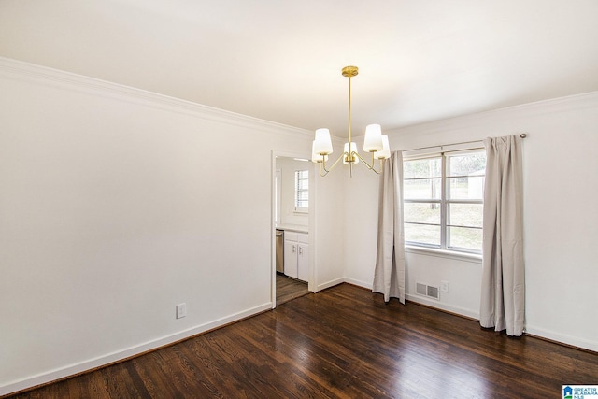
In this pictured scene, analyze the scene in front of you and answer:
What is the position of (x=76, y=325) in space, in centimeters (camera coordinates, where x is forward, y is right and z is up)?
(226, -186, -105)

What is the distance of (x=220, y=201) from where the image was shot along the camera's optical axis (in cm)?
315

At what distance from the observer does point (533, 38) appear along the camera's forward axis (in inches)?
67.1

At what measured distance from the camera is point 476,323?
10.5ft

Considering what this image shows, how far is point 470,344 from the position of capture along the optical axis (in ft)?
9.04

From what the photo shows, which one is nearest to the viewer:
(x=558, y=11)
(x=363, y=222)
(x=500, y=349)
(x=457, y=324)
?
(x=558, y=11)

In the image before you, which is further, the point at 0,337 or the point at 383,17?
the point at 0,337

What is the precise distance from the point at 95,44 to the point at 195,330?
2703mm

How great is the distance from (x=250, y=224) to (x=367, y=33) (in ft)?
8.05

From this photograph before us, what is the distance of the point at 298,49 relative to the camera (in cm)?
184

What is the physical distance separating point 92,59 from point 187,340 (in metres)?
2.67

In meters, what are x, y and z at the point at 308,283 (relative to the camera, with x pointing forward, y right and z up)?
(4.40, 0.16, -1.36)

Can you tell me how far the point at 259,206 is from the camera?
3.52m

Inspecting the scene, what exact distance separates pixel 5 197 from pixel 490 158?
4546 millimetres

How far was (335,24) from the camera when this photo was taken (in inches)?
61.8

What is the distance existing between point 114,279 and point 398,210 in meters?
3.42

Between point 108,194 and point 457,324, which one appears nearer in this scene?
point 108,194

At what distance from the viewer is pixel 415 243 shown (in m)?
3.97

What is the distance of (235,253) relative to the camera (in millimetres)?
3293

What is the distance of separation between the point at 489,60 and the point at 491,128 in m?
1.51

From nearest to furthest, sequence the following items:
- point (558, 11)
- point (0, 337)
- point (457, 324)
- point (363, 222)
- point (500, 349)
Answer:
point (558, 11) < point (0, 337) < point (500, 349) < point (457, 324) < point (363, 222)

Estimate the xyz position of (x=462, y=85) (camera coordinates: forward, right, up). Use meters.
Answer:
(2.43, 1.46, 1.02)
